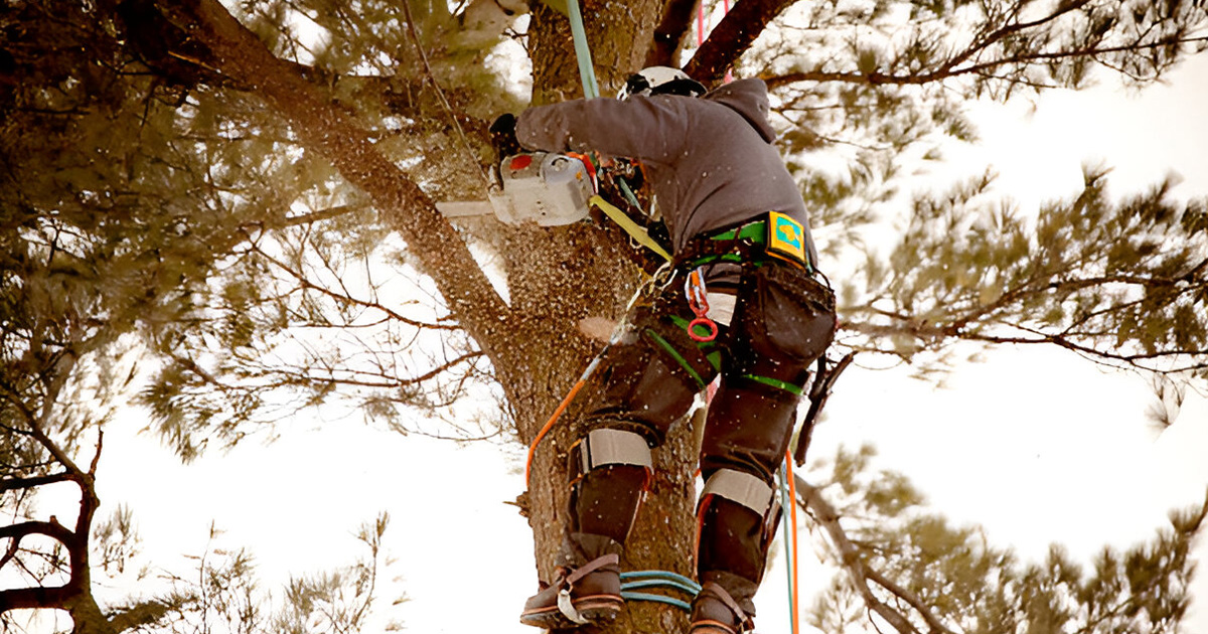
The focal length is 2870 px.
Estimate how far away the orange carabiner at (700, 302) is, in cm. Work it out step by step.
Edges: (688, 273), (709, 342)
Physical span ≈ 20.1 cm
Span in the image = √((709 - 688)² + (342 - 273)²) = 72 px
Depth = focal length × physical span / span in the image = 2870 × 20.1 / 72 = 801.2 cm
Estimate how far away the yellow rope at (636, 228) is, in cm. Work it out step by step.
Edges: (593, 196), (672, 261)
Physical span ≈ 30.8 cm
Span in the image = √((672 - 593)² + (261 - 196)²) = 102 px
Depth = focal length × physical span / span in the image = 2870 × 30.8 / 102 = 866.6 cm
